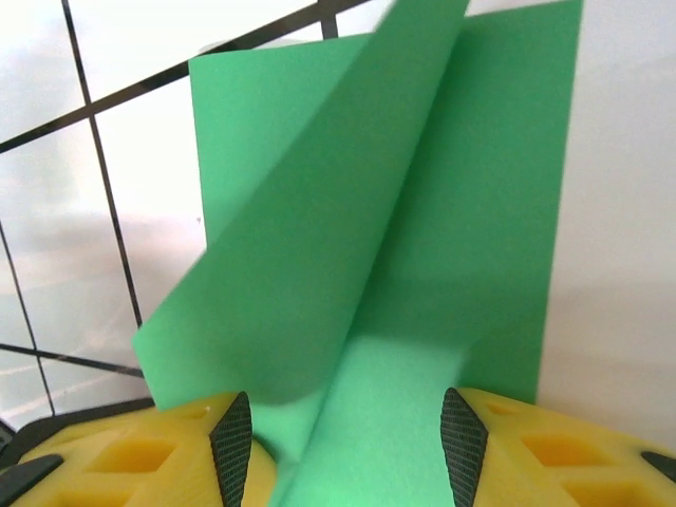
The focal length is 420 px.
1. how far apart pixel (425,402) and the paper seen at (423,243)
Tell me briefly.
Approximately 4.0 centimeters.
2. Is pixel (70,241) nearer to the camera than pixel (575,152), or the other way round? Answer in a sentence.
That's pixel (575,152).
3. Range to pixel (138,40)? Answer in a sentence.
It's roughly 12.4 centimeters from the lens.
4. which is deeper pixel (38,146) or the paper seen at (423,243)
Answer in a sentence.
That would be pixel (38,146).
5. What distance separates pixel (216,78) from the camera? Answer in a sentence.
It's roughly 11.2 centimeters from the lens.
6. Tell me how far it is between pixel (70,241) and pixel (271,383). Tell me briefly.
Roughly 12.8 centimeters in a straight line.
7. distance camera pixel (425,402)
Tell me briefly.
10.1 centimeters.
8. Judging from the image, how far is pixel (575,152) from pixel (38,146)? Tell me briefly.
About 19.1 centimeters apart.
